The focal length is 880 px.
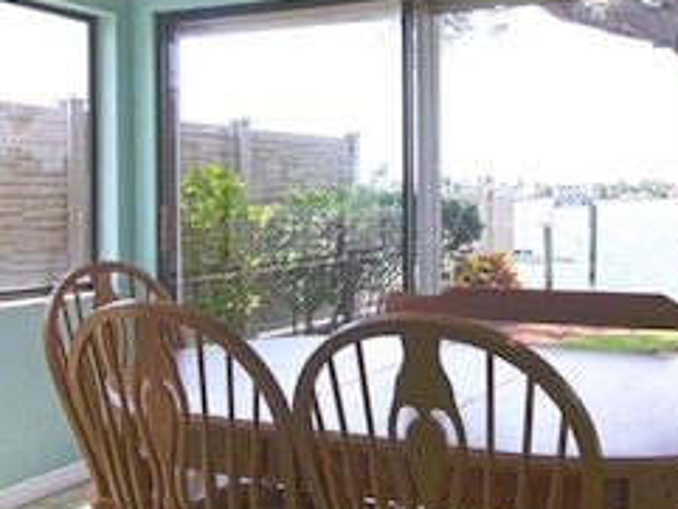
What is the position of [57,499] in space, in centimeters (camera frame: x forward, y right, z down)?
(374, -114, 100)

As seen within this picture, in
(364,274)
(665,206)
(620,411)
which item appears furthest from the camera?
(364,274)

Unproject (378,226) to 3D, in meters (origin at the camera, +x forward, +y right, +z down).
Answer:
(3.69, 0.17, -0.12)

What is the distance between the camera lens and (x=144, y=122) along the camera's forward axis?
13.7ft

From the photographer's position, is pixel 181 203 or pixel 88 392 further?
pixel 181 203

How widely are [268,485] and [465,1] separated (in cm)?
230

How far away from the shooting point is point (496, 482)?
4.88 ft

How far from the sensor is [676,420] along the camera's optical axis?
1645 mm

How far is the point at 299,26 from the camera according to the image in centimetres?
389

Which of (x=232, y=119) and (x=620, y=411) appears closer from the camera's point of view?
(x=620, y=411)

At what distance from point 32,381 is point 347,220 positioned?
1.46 m

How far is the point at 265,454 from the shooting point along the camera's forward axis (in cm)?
173

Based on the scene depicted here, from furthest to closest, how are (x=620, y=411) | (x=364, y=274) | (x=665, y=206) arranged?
(x=364, y=274) > (x=665, y=206) > (x=620, y=411)

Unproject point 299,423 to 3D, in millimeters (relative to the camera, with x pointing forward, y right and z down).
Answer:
(1501, -62, 284)

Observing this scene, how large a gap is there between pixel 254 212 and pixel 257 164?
0.71 ft

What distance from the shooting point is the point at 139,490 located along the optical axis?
1.75 m

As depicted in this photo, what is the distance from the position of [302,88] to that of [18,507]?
6.84ft

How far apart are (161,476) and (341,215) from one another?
222 cm

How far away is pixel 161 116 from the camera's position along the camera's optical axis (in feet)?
13.6

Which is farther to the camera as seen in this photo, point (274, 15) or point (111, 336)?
point (274, 15)

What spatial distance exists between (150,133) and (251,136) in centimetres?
50

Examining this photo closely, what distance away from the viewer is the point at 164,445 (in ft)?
5.53

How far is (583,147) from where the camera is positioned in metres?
3.24
